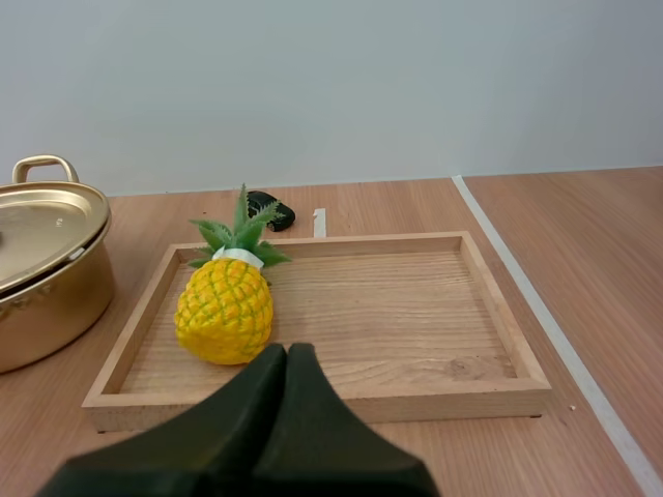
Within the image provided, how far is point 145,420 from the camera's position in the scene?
9.09 inches

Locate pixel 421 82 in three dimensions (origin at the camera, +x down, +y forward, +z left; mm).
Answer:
(-178, 418, -91)

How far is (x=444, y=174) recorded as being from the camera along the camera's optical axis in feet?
1.579

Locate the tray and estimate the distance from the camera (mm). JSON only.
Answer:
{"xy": [414, 312], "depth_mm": 292}

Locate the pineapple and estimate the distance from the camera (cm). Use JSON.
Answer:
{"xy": [225, 309], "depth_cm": 22.9}

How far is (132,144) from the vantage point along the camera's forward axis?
0.452m

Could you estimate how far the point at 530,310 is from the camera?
29.8 centimetres

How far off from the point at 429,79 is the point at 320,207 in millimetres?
176

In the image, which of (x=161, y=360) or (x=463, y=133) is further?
(x=463, y=133)

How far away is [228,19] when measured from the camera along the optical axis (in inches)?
14.91

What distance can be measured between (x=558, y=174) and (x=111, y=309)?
49.3 cm

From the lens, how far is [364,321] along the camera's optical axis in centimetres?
28.7

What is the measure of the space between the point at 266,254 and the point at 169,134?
0.243 m

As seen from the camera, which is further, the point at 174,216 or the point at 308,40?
the point at 174,216

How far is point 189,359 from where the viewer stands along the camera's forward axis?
26.7cm

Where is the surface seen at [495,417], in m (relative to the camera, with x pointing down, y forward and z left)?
(0.096, 0.231, -0.094)

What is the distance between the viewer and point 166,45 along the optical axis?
391 mm

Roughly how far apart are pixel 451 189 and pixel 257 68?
24.7 centimetres

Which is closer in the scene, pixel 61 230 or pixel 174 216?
pixel 61 230
